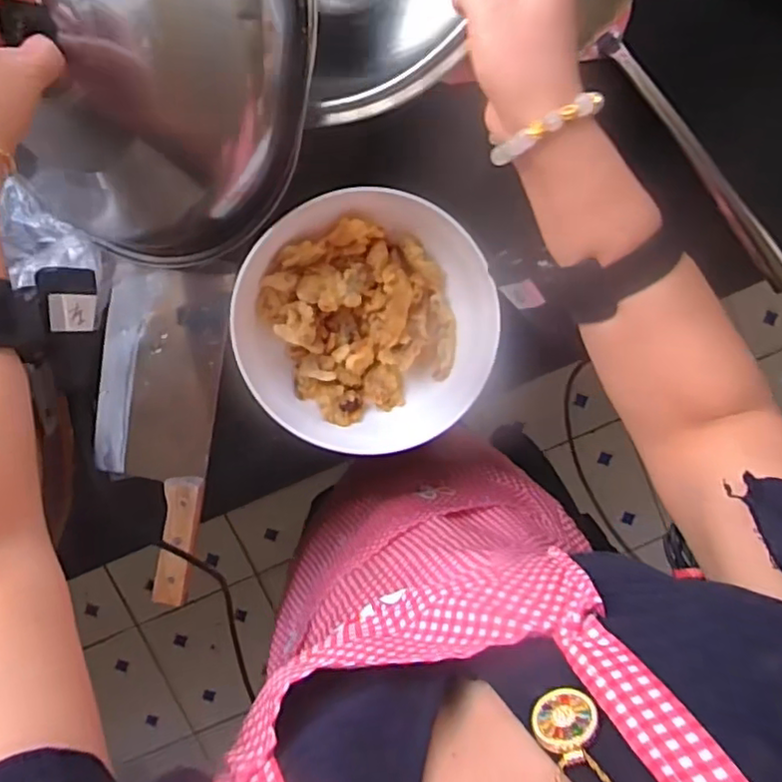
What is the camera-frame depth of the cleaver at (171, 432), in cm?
56.5
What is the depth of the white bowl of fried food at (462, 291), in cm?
51.9
